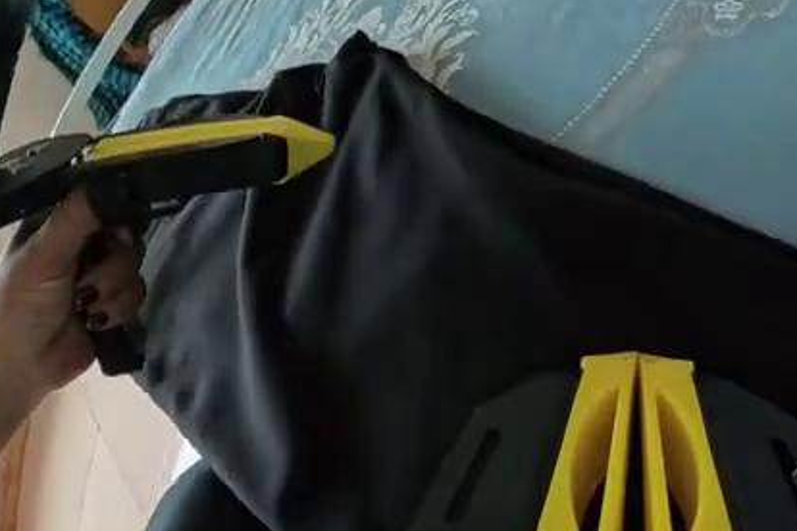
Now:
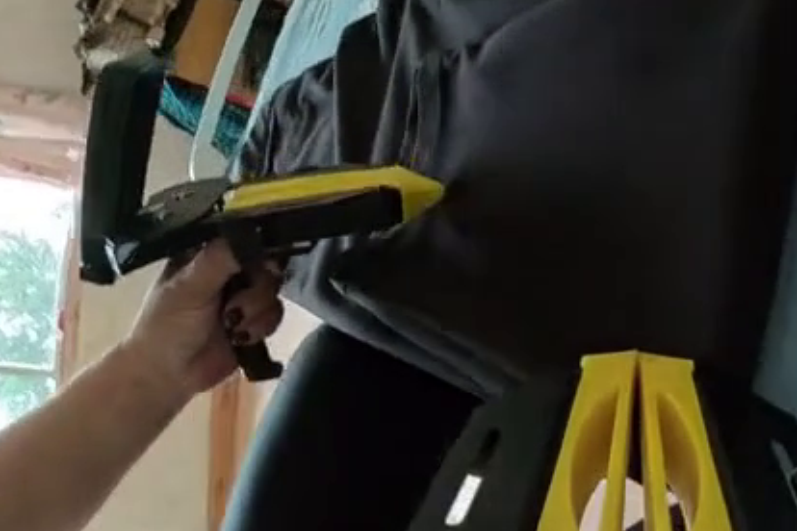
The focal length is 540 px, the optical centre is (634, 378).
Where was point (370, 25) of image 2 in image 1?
[314, 80]
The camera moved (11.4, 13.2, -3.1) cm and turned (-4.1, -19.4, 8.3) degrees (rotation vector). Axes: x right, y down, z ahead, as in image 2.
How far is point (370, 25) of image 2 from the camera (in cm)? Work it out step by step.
Same point in image 1: (314, 80)
Lens distortion: too large to triangulate
Depth: about 49.6 cm
